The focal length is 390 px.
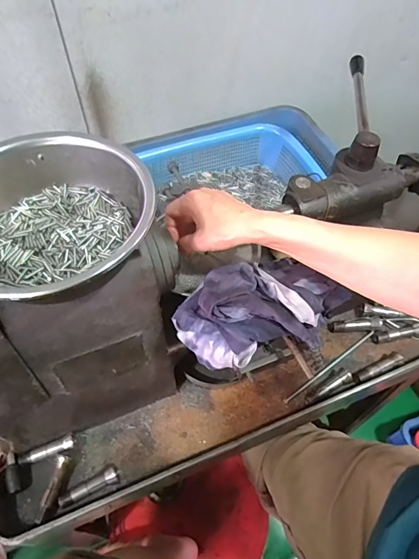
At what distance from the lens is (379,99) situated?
0.99m

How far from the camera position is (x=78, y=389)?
45.7 centimetres

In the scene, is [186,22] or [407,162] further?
[186,22]

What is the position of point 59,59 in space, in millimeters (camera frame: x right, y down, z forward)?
(-246, -361, 636)

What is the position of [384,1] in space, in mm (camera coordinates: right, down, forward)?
(341, -542, 755)

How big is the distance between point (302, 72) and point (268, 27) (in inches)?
5.18

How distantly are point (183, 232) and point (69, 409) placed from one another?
0.871ft

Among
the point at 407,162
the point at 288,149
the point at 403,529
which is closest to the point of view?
the point at 403,529

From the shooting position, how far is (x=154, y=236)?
0.39 metres

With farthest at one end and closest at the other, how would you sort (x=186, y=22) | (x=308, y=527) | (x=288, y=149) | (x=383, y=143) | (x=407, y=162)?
(x=383, y=143) > (x=288, y=149) > (x=186, y=22) > (x=407, y=162) > (x=308, y=527)

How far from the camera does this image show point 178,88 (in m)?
0.75

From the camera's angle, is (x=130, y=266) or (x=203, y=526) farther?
(x=203, y=526)

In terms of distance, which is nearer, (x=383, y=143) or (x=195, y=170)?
(x=195, y=170)

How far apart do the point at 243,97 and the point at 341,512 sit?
2.429ft

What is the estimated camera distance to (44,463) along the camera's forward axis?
0.52m

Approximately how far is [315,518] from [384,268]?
322 millimetres

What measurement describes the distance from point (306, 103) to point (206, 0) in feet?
1.02

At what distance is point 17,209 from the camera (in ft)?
1.22

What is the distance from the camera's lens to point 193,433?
542 millimetres

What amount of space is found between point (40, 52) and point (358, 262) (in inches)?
23.49

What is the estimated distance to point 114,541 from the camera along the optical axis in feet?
2.34

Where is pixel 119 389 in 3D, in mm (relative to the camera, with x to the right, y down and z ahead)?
(-115, 141, 496)

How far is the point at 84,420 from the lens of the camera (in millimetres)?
527
